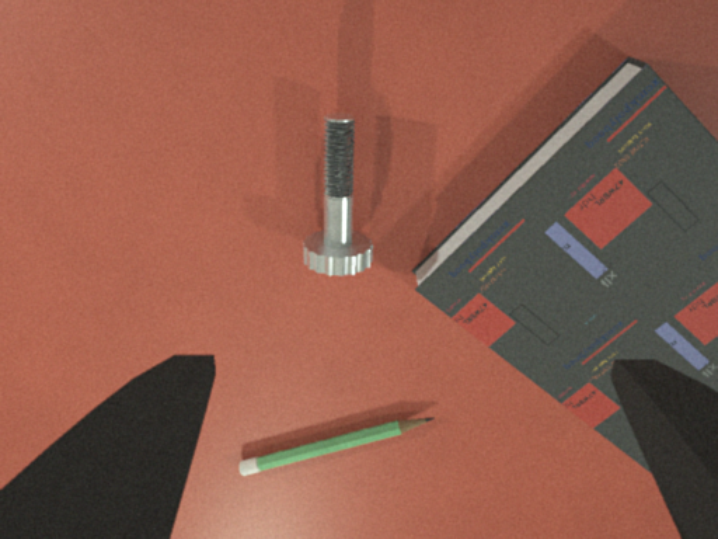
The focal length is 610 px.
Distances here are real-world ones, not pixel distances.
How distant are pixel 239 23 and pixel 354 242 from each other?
0.411 ft

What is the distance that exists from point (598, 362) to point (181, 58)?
291 millimetres

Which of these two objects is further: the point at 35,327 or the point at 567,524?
the point at 567,524

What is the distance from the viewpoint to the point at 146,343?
38.5cm

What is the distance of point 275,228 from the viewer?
0.349 meters

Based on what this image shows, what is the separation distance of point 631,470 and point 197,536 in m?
0.329

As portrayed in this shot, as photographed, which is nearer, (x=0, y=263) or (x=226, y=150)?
(x=226, y=150)

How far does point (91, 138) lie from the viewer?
325mm

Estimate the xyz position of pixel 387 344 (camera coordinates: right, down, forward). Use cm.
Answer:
(1.8, 4.8, 38.7)

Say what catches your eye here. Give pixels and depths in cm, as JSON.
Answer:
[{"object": "pencil", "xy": [328, 445], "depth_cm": 41.5}, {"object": "bolt", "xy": [338, 207], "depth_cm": 31.5}, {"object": "book", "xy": [595, 251], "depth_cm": 33.1}]

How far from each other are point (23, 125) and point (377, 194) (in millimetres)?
192

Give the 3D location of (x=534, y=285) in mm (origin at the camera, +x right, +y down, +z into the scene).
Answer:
(99, 9, 341)

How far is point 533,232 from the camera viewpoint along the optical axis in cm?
32.6

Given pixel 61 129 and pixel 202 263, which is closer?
pixel 61 129

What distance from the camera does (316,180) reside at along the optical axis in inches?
13.23

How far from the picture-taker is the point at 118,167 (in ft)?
1.090

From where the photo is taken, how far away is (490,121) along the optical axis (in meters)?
0.321

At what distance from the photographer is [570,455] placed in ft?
1.415
